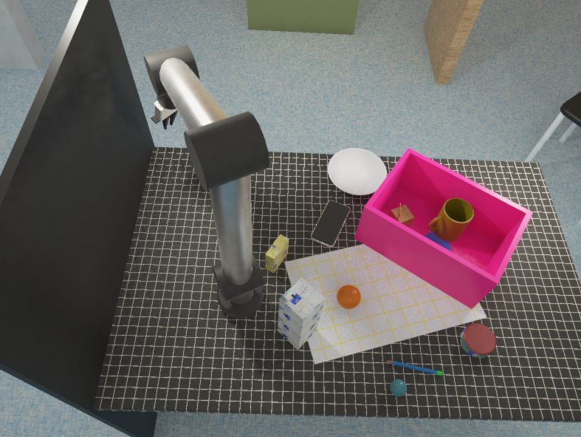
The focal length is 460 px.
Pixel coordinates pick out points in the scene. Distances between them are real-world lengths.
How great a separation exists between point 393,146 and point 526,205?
1.075 m

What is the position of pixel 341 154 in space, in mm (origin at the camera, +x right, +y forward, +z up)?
(167, 1505, 208)

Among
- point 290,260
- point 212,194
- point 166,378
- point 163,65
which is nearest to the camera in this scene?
point 212,194

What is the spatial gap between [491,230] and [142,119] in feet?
3.609

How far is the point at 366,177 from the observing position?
1493 mm

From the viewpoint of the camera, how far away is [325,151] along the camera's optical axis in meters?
2.427

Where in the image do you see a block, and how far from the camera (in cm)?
(404, 215), 136.0 cm

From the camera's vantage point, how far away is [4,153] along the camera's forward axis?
233.0 centimetres

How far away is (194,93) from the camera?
0.831 m

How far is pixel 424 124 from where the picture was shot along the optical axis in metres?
2.561

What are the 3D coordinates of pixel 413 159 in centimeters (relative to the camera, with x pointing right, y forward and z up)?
(36.2, 134.9, 17.4)

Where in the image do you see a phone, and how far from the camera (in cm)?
(330, 223), 138.8 cm

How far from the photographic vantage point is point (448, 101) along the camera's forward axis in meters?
2.666

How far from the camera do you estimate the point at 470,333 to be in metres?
1.194

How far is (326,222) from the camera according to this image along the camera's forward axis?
1389 millimetres

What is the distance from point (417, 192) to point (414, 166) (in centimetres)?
10.7

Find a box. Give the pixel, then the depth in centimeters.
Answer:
(276, 253), 123.6 centimeters

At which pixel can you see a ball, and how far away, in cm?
(398,387), 111.1 cm

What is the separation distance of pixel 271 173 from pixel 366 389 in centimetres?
71.4

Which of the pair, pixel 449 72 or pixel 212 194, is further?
pixel 449 72

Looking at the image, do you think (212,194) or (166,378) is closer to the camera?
(212,194)
